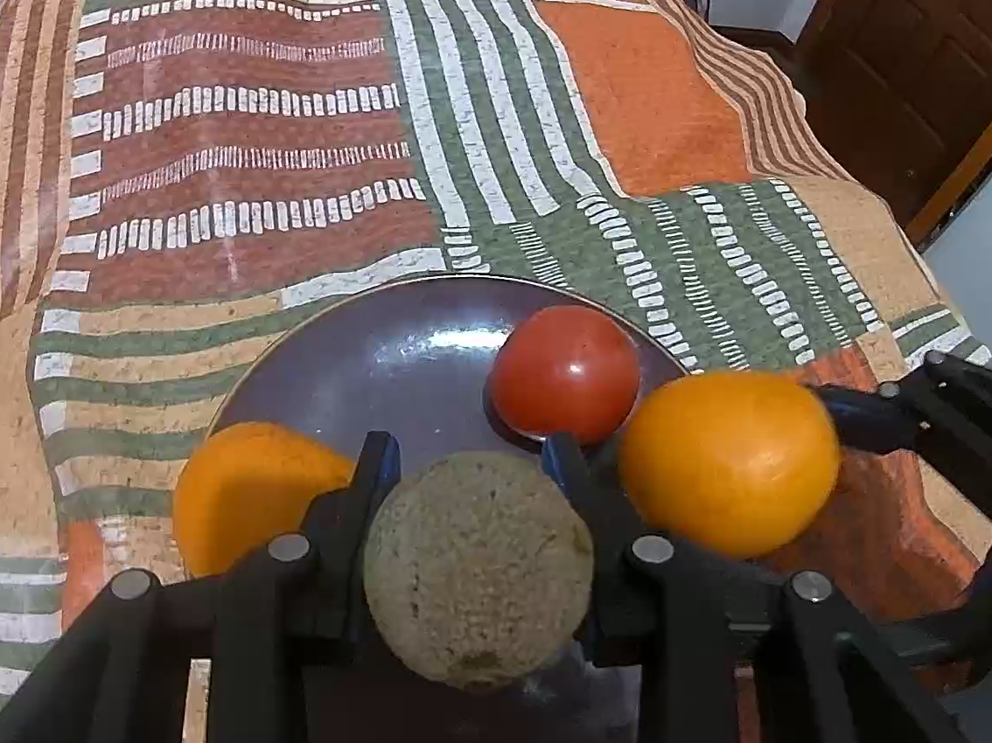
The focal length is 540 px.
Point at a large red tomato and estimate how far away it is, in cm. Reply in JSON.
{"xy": [568, 367], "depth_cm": 16.3}
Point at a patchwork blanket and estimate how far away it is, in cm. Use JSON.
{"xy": [266, 103], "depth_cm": 25.7}
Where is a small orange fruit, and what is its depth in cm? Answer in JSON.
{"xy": [728, 458], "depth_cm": 11.5}
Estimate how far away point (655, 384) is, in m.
0.196
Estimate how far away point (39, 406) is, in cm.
16.4
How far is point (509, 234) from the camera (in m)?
0.254
